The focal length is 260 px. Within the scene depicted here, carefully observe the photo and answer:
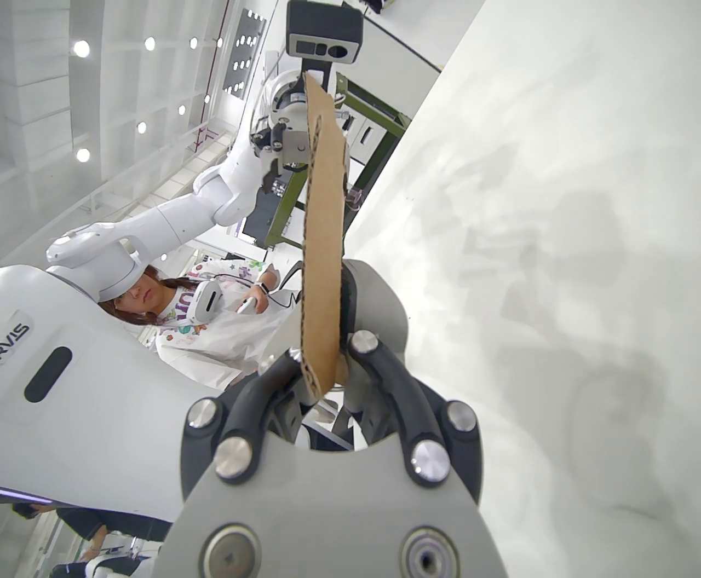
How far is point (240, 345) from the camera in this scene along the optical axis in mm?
896

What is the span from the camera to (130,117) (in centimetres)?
436.4

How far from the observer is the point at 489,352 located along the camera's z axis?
0.758 feet

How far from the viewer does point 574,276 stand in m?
0.185

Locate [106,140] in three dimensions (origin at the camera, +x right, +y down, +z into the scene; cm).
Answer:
(-406.9, -232.4, 417.6)

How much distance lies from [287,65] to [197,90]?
285.89 inches

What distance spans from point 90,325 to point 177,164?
7.196 meters

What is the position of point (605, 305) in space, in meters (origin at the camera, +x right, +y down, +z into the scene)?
(0.171, 0.018, 0.160)

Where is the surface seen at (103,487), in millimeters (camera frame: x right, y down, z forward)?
(-319, 279, 308)

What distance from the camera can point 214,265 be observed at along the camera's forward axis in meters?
0.989

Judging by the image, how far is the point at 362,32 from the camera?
0.705ft

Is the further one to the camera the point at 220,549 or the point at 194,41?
the point at 194,41

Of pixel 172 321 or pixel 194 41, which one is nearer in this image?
pixel 172 321

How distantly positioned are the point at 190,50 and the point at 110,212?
3.504m

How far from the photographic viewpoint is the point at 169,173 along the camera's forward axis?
5.850 m

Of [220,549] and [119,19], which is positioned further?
[119,19]

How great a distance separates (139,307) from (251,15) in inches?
259.17

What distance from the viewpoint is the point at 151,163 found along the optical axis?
17.408 ft

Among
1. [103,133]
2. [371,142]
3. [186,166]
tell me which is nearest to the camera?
[371,142]

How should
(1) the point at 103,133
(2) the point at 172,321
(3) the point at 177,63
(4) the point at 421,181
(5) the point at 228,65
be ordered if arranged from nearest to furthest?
(4) the point at 421,181
(2) the point at 172,321
(1) the point at 103,133
(3) the point at 177,63
(5) the point at 228,65

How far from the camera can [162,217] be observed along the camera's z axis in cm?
49.8

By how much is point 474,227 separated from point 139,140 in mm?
6683

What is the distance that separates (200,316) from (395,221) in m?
0.719
